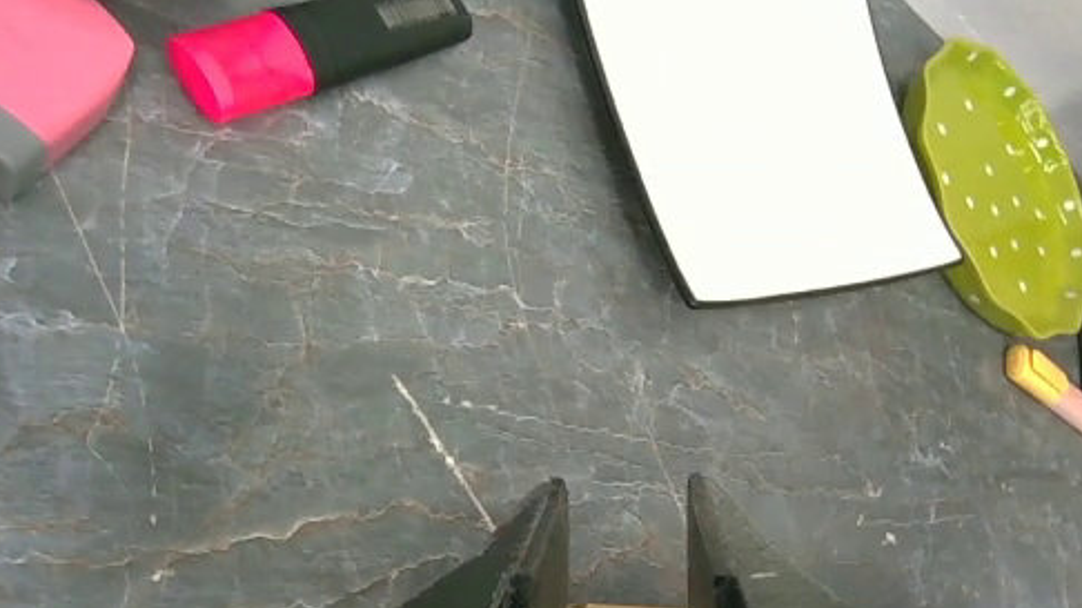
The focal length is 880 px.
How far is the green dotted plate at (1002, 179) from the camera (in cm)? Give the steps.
Real size ≈ 19.1 cm
Edge pixels: (962, 40), (1040, 337)
Size in the image = √((1040 − 962)² + (337 − 40)²) = 307 px
Distance = focal length × real size ÷ size in the image = 880 × 19.1 ÷ 307 = 54.7 cm
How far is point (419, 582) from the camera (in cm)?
26.3
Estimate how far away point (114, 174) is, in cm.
23.5
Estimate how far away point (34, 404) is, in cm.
21.1
